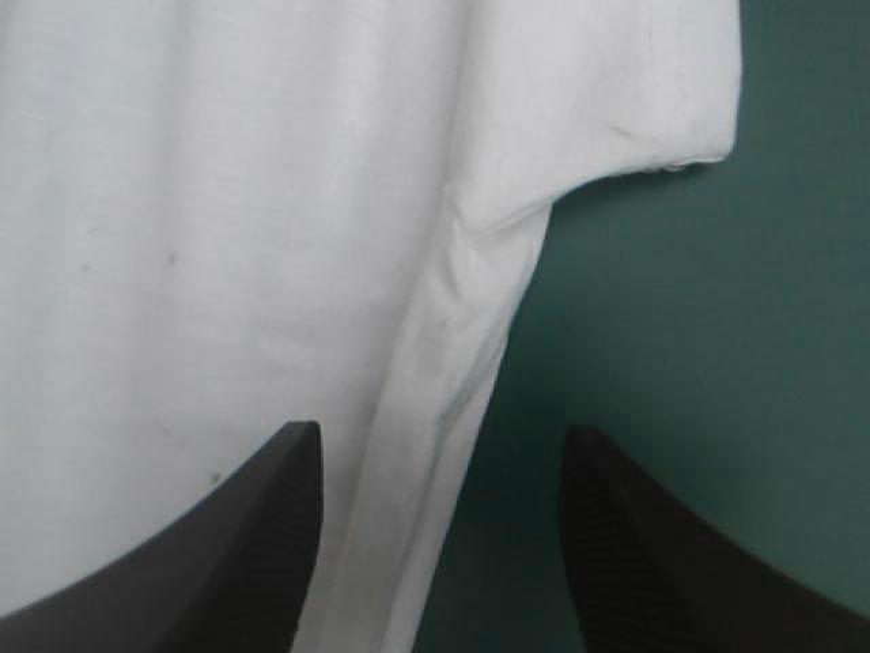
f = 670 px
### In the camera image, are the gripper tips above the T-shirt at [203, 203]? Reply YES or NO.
NO.

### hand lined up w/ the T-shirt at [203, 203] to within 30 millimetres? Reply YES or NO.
NO

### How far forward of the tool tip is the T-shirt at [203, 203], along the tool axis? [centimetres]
About 7.6 centimetres.

